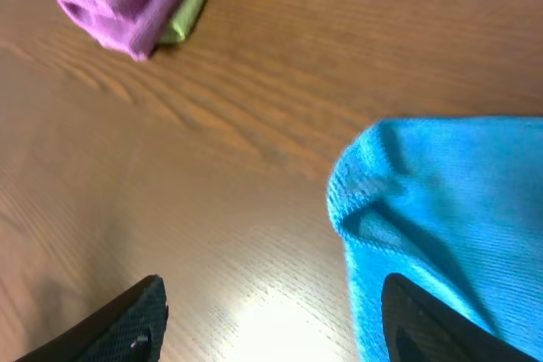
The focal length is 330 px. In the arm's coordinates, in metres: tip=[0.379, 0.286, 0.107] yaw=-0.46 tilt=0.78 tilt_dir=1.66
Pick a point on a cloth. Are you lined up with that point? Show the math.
Cloth: at (461, 194)
Where the gripper would land if it went straight down: (357, 275)
Gap right in the picture ≈ 0.058 m
Gap up in the picture ≈ 0.045 m
Picture right, in the arm's axes = (cos(yaw), sin(yaw)) = (cos(-0.46), sin(-0.46)) = (0.896, -0.444)
Picture up, in the arm's axes = (-sin(yaw), cos(yaw)) = (0.444, 0.896)
Move = gap right × picture right + gap up × picture up = 0.058 × (0.896, -0.444) + 0.045 × (0.444, 0.896) = (0.072, 0.015) m
Goal = tip + move = (0.379, 0.286) + (0.072, 0.015) = (0.451, 0.301) m
Length of the move = √(0.072² + 0.015²) = 0.074 m
Lined up (within 0.02 m)? 0.074 ≥ 0.02, so no
